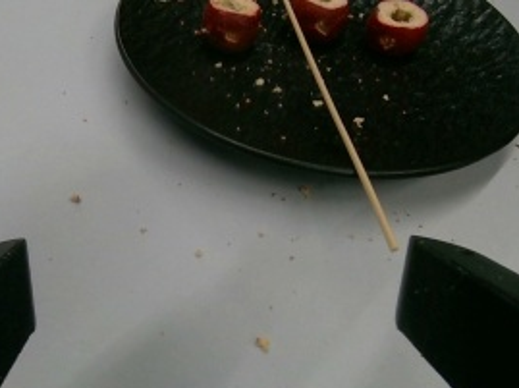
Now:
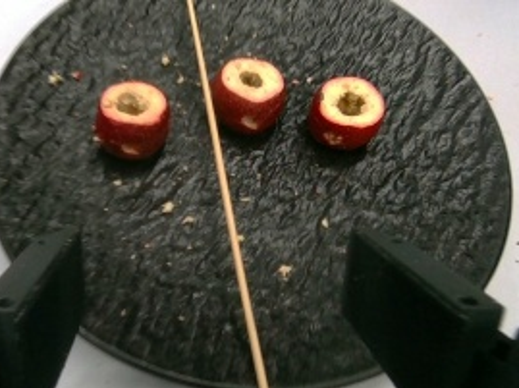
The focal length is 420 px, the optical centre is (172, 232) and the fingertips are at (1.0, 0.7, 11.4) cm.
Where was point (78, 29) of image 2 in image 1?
out of view
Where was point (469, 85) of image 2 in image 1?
[493, 13]
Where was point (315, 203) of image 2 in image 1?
[376, 86]
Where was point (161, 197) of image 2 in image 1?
[254, 76]
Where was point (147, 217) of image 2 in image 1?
[246, 87]
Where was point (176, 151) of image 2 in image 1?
[262, 51]
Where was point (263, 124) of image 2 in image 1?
[331, 31]
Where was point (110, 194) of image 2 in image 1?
[214, 72]
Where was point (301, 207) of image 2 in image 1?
[365, 88]
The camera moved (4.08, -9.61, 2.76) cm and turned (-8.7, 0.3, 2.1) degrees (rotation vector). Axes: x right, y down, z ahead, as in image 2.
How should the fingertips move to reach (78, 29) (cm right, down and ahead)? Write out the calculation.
Match in image 1: out of view, so can't triangulate
Depth by eye ≈ 19.3 cm
Right of the camera = (x - centre x) × depth / focal length = (78 - 172) × 19.3 / 420 = -4.3 cm
Down from the camera = (y - centre y) × depth / focal length = (29 - 232) × 19.3 / 420 = -9.3 cm
From the fingertips = (right, down, depth) - fingertips = (-4.3, -9.3, 19.3) - (1.0, 0.7, 11.4) = (-5.3, -10.0, 7.9) cm
Between the fingers? no
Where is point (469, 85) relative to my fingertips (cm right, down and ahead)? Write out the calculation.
Match in image 1: (493, 13)
Lens distortion: small
With the camera's turn undone = (493, 13) rotated by (8.7, -0.3, -2.1) degrees = (512, -88)
Disparity in y = -88 - 85 = -173 px
Pixels from centre = -88 - 232 = -320 px
Depth = (focal length × move down - pixels from centre × move ahead) / disparity = (420 × (-9.61) - (-320) × 2.76) / (-173) = (-4036.2 - (-883.2)) / (-173) = -3153 / (-173) = 18.2 cm
Right of the camera ≈ 13.0 cm
Down from the camera ≈ -6.4 cm
From the fingertips = (right, down, depth) - fingertips = (13.0, -6.4, 18.2) - (1.0, 0.7, 11.4) = (12.0, -7.1, 6.8) cm
Between the fingers? no
